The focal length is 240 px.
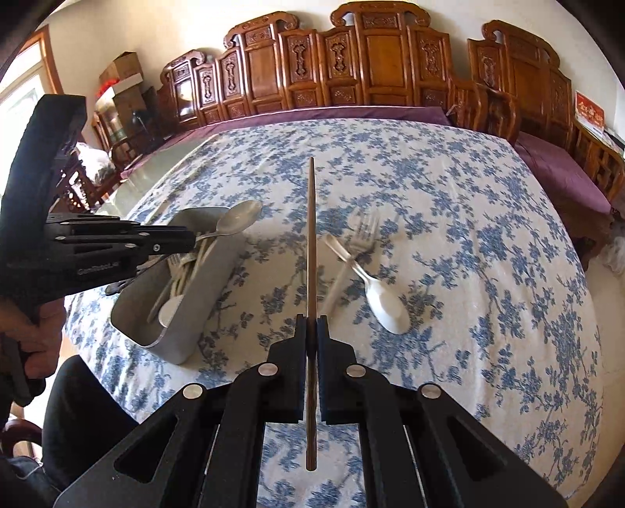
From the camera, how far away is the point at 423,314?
0.223 m

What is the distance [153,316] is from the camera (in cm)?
27.5

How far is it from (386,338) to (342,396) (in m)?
0.162

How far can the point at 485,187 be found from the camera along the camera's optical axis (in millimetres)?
331

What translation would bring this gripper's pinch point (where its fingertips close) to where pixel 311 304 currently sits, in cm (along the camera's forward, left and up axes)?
(0.8, 0.1, 1.3)

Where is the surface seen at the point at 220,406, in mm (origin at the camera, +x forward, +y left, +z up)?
(66, 30, -48)

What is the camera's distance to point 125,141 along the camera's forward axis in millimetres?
1245

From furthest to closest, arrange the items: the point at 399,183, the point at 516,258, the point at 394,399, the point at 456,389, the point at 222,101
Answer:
the point at 222,101, the point at 399,183, the point at 516,258, the point at 456,389, the point at 394,399

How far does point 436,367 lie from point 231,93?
1719 millimetres

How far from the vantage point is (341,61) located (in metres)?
0.932

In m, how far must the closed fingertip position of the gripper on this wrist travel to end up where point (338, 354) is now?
0.039

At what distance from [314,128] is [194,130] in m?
1.304

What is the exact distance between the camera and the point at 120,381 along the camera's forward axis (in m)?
0.219

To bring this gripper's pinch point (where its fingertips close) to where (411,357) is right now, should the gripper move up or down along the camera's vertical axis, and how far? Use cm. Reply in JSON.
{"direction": "down", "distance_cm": 5.1}

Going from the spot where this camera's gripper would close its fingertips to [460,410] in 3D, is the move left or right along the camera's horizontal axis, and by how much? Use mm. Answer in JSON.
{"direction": "right", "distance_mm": 45}

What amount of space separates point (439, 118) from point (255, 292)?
106.9 centimetres

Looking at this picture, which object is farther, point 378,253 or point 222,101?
point 222,101

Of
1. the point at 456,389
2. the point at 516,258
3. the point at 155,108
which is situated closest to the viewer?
the point at 456,389

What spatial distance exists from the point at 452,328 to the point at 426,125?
1.896 ft

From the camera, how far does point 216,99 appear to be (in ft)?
4.187

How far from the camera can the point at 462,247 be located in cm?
26.4

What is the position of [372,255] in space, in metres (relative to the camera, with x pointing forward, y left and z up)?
(0.283, -0.074, 0.010)

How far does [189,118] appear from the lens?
4.663ft

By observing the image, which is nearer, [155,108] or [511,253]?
[511,253]

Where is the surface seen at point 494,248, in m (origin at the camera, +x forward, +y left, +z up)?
(0.252, -0.243, 0.020)

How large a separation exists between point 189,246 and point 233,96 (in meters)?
1.566

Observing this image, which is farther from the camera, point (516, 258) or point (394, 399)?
point (516, 258)
